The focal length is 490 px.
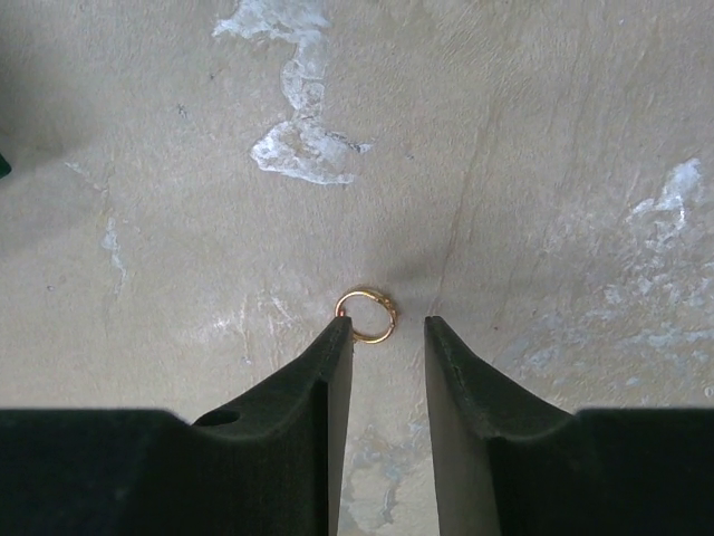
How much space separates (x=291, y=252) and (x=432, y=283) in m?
0.049

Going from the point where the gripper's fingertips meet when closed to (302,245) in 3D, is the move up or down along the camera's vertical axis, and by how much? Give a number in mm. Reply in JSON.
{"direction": "up", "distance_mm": 25}

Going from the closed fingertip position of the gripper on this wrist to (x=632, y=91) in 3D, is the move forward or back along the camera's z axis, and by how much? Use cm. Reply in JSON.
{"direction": "back", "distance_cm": 2.1}

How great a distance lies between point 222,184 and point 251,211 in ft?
0.041

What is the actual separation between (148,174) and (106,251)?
3.6 centimetres

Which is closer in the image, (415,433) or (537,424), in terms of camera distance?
(537,424)

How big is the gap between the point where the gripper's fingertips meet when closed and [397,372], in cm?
3.8

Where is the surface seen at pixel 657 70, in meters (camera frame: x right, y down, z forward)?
(0.081, -0.053, 0.125)

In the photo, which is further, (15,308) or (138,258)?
(15,308)

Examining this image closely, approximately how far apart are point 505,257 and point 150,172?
4.75 inches

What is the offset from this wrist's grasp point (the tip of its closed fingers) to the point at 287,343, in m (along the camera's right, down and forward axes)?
(-0.035, 0.011, 0.034)

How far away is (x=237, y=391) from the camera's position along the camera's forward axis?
19.8 cm

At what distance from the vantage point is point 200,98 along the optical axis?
0.153 meters

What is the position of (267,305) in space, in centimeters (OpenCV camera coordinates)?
(-3.2, 1.4, 17.8)

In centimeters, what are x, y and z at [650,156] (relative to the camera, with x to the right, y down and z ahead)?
(8.5, -3.2, 13.4)

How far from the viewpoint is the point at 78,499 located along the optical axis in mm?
32

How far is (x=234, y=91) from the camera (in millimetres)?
150

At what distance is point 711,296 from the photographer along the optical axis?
0.146m

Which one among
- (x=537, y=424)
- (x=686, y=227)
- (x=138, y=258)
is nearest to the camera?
(x=537, y=424)

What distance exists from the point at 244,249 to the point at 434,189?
0.068 m

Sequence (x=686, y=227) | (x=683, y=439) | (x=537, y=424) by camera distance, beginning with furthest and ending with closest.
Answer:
(x=686, y=227) → (x=537, y=424) → (x=683, y=439)

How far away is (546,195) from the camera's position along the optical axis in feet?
0.472

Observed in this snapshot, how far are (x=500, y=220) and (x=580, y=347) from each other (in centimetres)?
5.5

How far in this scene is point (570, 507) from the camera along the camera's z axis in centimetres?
3.6

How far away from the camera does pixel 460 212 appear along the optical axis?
0.151 metres

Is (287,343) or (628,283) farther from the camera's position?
(287,343)

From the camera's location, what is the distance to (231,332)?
186 mm
